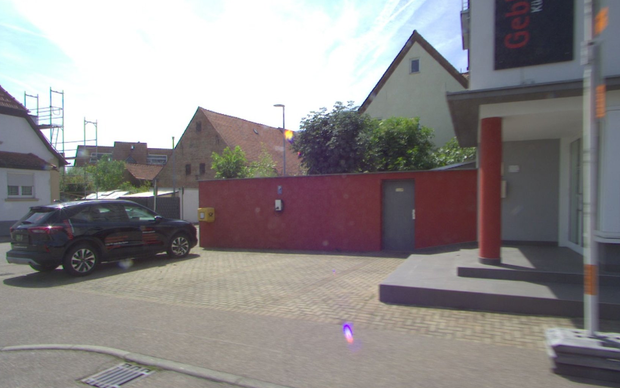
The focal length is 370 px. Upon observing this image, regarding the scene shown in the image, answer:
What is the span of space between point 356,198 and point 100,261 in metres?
6.65

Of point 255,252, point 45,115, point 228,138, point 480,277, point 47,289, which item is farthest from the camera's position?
point 228,138

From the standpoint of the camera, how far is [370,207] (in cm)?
1036

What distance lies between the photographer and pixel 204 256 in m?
10.9

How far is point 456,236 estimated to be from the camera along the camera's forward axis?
9150 mm

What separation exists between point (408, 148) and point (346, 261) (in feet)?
29.6

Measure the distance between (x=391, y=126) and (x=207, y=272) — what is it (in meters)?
11.5

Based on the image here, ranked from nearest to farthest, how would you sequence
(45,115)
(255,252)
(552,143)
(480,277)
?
(480,277) < (552,143) < (255,252) < (45,115)

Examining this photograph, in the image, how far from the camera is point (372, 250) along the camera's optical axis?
404 inches

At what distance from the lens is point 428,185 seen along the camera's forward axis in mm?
9525

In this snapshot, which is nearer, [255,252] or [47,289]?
[47,289]

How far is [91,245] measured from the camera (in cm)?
856

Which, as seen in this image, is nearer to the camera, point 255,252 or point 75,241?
point 75,241

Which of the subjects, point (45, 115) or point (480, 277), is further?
point (45, 115)

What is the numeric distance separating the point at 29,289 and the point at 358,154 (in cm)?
1017

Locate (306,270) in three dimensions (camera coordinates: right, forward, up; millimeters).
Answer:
(-78, 8156, -1618)

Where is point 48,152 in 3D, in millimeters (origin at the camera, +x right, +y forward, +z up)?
(-14877, 21440, 2253)

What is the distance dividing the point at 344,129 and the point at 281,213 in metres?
4.00

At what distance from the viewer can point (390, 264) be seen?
27.7 ft

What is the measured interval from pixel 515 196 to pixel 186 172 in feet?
109

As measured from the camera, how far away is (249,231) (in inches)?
497

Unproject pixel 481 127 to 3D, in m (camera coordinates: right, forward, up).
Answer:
(3.11, 6.78, 1.15)

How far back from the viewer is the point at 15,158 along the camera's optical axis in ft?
63.7
